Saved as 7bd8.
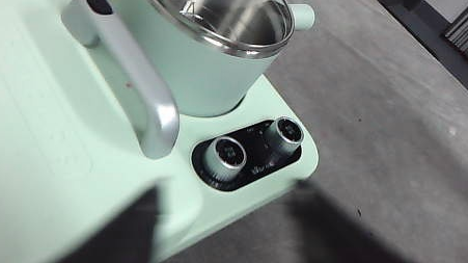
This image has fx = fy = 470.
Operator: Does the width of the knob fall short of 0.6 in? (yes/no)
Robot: No
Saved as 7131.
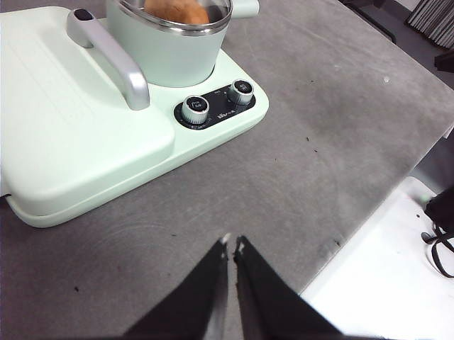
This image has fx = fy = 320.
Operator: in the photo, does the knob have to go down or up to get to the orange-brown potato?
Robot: up
